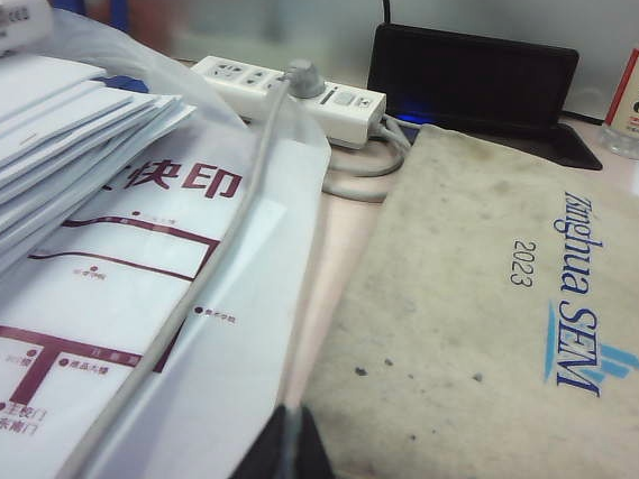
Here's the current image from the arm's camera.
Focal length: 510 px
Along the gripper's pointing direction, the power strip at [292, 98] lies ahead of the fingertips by 39.0 centimeters.
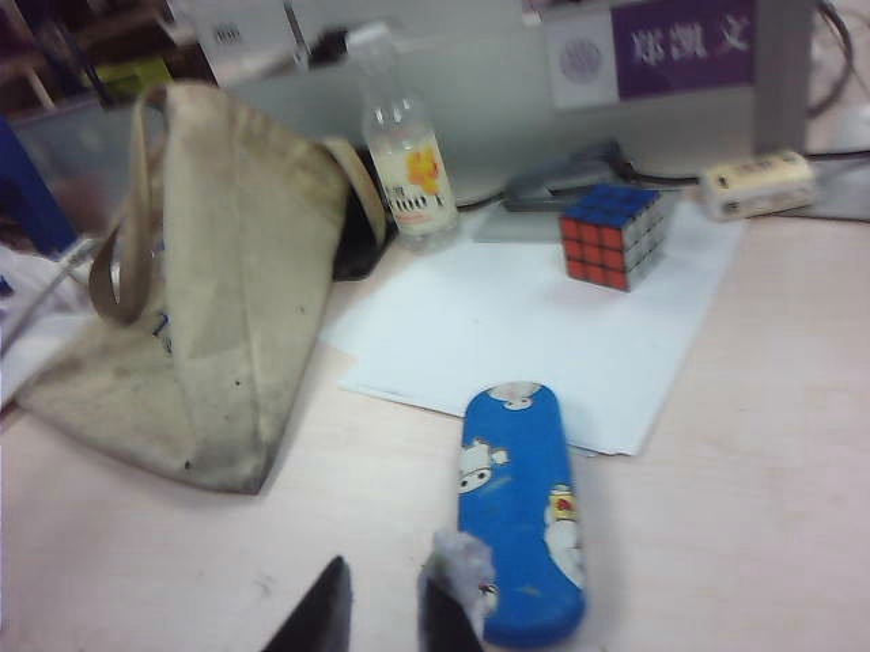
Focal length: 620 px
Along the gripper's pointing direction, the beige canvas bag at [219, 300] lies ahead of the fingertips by 35.1 centimeters.
